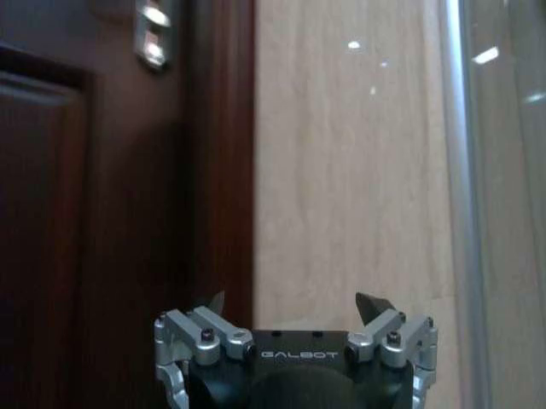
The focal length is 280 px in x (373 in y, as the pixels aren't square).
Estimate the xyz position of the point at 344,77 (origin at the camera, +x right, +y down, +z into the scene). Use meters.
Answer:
(0.121, -0.169, 0.481)

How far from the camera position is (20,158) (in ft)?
1.121

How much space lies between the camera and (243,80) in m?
0.358

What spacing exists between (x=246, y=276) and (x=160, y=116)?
23.2 cm

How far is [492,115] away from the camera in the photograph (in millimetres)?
586

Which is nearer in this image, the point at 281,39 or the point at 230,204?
the point at 230,204

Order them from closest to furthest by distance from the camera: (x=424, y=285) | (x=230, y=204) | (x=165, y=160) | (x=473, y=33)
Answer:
(x=230, y=204)
(x=165, y=160)
(x=424, y=285)
(x=473, y=33)

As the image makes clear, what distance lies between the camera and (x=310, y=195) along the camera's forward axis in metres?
0.424

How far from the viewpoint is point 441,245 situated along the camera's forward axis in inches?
22.66

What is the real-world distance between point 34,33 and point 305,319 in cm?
45.8

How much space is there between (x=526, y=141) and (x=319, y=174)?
1.446 feet

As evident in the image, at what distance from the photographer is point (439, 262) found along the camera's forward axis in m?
0.567

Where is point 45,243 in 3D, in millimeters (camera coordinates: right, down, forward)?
(-286, 35, 346)

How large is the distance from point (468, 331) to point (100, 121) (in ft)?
2.368

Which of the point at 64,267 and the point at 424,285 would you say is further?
the point at 424,285

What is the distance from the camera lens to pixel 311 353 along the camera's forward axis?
127mm

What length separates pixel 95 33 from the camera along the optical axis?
391 mm

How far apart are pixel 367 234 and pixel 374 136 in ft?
0.451

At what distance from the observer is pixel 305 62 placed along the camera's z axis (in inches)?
17.43

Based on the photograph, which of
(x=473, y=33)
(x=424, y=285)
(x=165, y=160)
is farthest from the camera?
(x=473, y=33)

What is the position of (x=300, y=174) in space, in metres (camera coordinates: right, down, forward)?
(0.039, -0.036, 0.419)

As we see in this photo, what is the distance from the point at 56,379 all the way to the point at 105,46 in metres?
0.337
